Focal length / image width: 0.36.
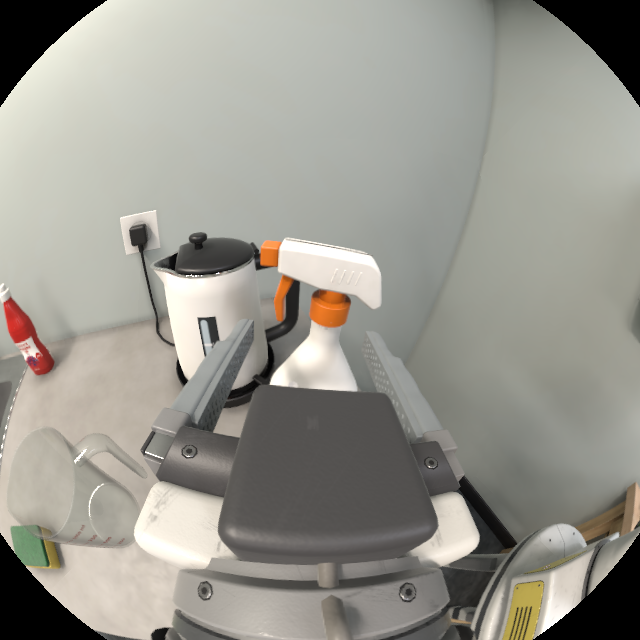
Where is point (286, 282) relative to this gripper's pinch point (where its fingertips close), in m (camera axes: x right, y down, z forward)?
(-0.018, -0.040, 0.006)

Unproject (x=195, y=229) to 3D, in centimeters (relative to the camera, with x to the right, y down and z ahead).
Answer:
(-25.5, -18.6, 40.3)

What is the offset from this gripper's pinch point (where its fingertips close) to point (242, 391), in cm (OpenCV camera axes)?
(-11.3, 10.0, 16.7)

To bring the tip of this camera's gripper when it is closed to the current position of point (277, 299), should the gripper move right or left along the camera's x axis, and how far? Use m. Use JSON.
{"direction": "left", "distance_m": 0.026}

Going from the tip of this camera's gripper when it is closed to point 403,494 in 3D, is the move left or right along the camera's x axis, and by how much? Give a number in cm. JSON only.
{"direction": "right", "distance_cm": 2.0}

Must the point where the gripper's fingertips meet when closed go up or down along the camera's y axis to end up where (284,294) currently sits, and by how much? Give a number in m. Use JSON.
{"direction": "up", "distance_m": 0.032}

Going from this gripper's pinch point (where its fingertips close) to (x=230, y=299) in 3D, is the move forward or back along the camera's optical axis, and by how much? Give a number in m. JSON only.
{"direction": "forward", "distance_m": 0.087}

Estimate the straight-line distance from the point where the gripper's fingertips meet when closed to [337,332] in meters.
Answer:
0.039

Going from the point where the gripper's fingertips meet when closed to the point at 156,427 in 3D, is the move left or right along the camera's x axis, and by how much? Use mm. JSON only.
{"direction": "left", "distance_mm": 47}

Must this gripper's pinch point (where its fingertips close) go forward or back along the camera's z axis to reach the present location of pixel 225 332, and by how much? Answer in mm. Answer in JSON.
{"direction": "forward", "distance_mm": 101}

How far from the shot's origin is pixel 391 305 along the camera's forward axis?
87.1cm

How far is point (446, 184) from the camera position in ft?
2.046

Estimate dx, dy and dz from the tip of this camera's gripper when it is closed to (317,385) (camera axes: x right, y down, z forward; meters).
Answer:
(0.005, 0.055, 0.059)

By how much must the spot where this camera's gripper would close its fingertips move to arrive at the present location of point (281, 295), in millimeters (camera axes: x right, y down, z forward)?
(-23, -31, 13)

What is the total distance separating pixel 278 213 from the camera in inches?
18.49

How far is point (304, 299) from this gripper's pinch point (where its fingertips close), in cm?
49.2

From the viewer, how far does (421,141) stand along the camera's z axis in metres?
0.486

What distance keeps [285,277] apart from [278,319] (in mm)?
41
